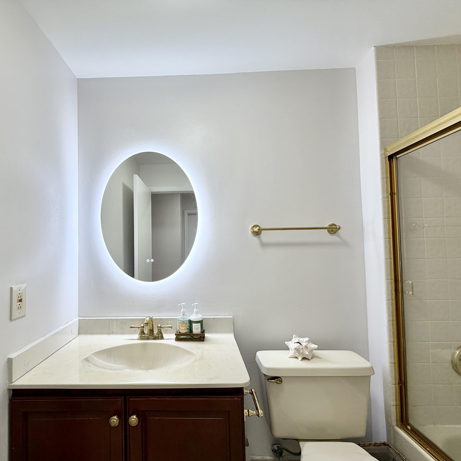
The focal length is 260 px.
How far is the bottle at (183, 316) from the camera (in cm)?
148.5
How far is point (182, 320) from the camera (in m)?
1.449
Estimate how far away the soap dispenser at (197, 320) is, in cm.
148.3
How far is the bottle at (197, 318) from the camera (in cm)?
148.3
